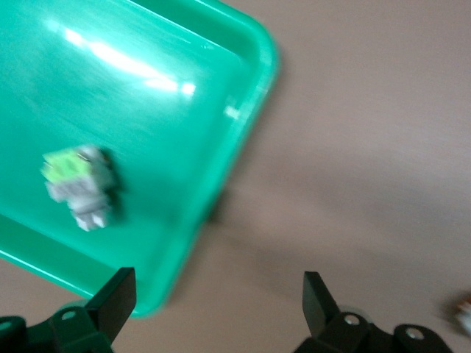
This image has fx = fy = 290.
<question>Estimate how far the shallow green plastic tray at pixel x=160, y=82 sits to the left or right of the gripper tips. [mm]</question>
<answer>49mm to the left</answer>
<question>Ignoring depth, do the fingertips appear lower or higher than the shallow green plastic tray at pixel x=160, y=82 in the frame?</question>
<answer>lower</answer>
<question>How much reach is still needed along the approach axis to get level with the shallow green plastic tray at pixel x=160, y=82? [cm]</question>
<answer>6.6cm</answer>
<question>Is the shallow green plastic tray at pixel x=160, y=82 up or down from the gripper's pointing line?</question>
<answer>up</answer>
